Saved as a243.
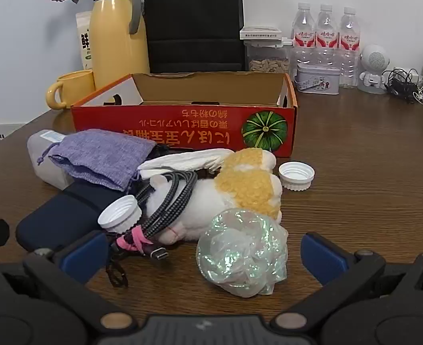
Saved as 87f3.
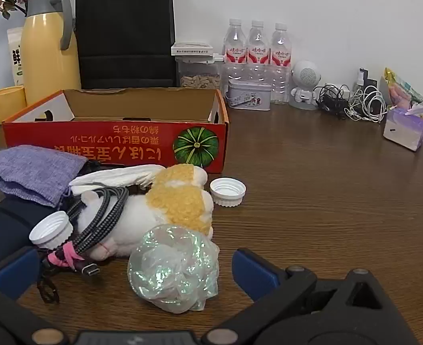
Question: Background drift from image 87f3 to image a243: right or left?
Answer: Right.

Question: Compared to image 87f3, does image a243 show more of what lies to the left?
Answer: Yes.

